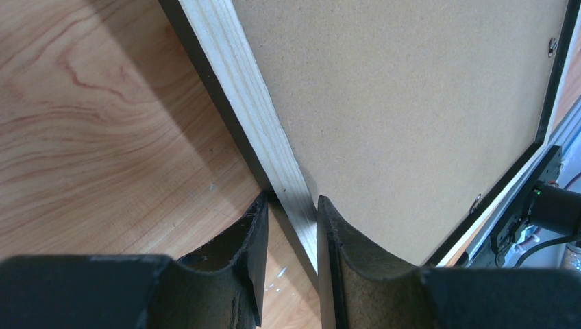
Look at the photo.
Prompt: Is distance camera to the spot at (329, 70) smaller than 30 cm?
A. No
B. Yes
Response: B.

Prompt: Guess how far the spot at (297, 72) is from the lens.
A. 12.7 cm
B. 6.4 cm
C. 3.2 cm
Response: A.

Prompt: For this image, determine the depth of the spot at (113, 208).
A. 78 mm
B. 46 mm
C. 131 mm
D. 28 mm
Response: C.

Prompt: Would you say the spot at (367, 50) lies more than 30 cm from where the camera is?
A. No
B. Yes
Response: A.

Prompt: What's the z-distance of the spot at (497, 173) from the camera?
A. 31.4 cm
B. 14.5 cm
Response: A.

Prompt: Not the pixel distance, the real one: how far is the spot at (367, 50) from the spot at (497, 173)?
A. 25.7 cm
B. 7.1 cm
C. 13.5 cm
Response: A.

